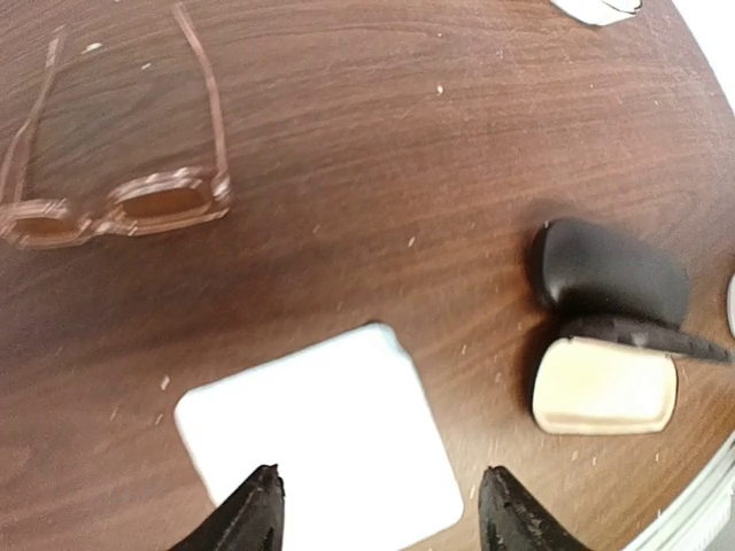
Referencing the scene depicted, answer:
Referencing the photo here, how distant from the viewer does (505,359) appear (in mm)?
231

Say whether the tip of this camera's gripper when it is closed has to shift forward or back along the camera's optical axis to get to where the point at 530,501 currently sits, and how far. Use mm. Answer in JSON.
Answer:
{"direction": "back", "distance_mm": 22}

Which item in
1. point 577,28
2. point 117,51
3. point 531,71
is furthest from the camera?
point 577,28

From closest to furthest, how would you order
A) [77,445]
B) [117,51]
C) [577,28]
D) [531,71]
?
[77,445], [117,51], [531,71], [577,28]

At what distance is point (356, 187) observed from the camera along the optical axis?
21.9cm

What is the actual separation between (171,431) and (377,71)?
10.02 inches

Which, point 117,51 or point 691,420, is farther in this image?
point 691,420

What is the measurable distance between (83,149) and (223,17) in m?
0.13

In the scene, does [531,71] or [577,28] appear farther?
[577,28]

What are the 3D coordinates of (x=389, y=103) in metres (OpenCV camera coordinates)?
(0.008, -0.118, 0.230)

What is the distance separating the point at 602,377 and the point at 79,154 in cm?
38.4

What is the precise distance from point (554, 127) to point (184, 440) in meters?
0.33

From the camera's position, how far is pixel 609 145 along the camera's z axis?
0.27 metres

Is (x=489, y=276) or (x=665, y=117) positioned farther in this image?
(x=665, y=117)

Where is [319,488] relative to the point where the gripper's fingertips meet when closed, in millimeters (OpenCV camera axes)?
(-34, 61, 105)

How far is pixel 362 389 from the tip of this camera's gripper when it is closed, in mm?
116

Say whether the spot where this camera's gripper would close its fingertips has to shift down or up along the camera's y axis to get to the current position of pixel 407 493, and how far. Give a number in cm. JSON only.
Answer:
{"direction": "down", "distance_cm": 7.0}

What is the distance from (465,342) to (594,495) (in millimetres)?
175

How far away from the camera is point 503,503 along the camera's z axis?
0.249ft

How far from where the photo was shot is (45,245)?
0.17 m

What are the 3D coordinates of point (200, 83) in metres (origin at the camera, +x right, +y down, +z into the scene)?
(-0.112, -0.129, 0.203)

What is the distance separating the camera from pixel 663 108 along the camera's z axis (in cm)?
30.6

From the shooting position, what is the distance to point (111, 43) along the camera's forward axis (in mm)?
190

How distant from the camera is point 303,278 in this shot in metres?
0.21

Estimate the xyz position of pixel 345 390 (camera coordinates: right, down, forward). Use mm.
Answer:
(-18, 57, 207)

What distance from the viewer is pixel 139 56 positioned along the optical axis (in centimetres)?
19.5

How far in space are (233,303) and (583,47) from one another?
0.37m
